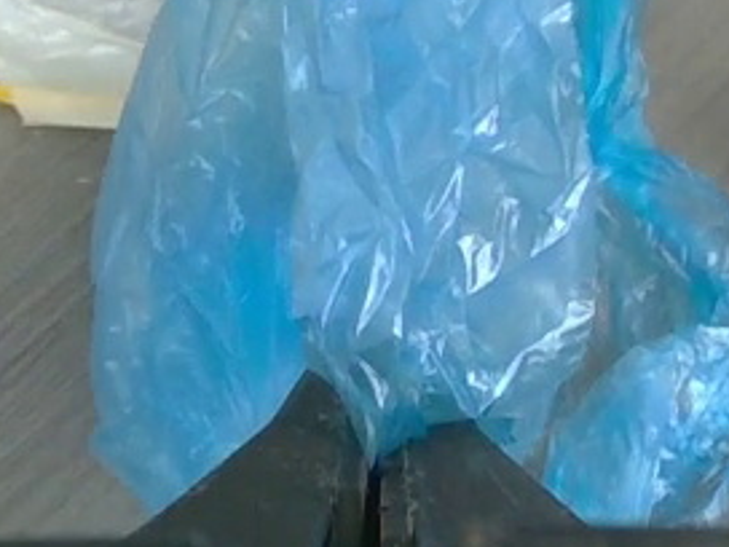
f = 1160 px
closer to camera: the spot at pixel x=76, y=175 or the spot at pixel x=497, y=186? That's the spot at pixel x=497, y=186.
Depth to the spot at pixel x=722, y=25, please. I'd estimate 45.6 cm.
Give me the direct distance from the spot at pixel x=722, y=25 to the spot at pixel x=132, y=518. roughly 29.2 cm
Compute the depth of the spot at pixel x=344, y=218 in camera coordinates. Somewhere near 11.2 cm.
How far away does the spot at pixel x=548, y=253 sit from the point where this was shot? Estimated at 11.6 cm.
